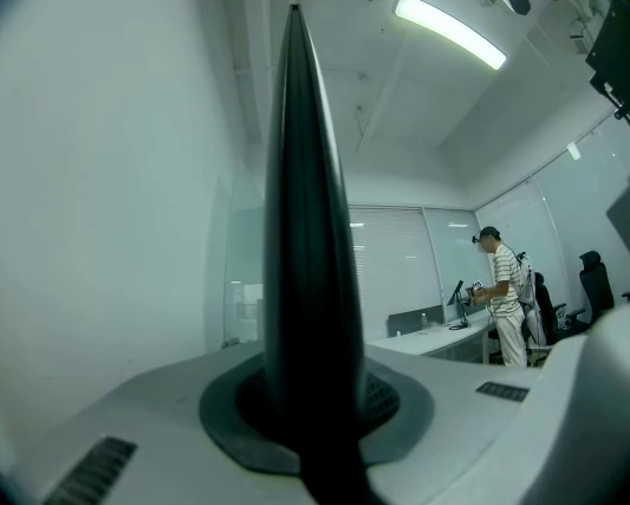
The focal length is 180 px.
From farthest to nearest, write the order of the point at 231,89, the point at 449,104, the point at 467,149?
the point at 467,149 → the point at 449,104 → the point at 231,89

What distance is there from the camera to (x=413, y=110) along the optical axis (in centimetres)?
193.8

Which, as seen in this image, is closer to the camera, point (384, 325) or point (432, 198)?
point (384, 325)

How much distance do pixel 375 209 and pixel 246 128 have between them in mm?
2004

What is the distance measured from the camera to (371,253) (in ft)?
6.603

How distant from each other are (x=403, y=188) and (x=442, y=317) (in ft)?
5.924

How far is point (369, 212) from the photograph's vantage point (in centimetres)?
214.5

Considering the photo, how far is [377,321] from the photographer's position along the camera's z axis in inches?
71.80

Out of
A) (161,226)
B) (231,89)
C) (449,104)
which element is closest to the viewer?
(161,226)

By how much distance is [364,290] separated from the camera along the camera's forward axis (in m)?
1.896

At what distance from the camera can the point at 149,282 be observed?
0.568 m

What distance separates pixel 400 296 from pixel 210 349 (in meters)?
1.901

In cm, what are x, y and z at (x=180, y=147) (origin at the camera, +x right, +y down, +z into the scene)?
(-72.1, -55.8, 72.5)

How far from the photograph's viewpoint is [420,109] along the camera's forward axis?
1.901 meters

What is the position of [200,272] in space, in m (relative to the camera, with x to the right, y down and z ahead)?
(-0.705, 0.129, 0.985)

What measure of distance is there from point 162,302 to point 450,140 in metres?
4.190

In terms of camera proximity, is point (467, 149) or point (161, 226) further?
point (467, 149)

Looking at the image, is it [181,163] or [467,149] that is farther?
[467,149]

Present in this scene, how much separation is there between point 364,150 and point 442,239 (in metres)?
1.726

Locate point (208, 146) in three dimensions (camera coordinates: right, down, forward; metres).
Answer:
(-0.763, -0.759, 1.041)

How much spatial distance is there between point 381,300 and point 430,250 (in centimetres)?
100.3

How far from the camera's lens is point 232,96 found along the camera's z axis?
52.71 inches

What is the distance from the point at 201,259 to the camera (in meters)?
1.008
